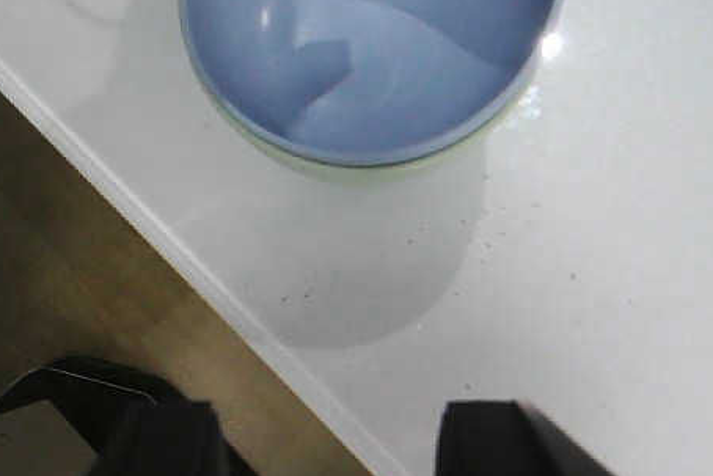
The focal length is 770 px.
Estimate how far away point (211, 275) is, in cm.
32.7
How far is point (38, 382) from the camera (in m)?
1.04
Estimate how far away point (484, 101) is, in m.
0.29
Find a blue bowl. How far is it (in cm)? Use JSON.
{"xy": [368, 27], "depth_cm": 33.1}
